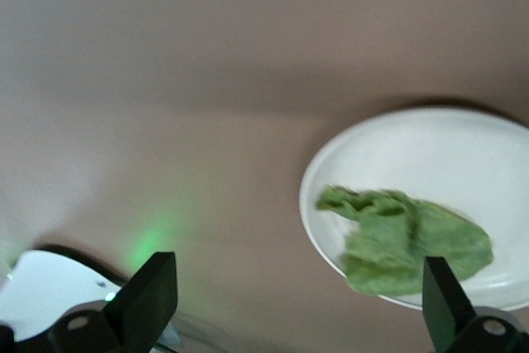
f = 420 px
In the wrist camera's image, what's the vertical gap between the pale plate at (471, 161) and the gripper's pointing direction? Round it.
1 in up
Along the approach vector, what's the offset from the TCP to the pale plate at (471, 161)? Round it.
5 in
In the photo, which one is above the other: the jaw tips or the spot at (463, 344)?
the jaw tips
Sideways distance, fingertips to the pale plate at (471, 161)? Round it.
4 in to the right
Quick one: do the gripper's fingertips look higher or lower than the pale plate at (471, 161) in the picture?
lower
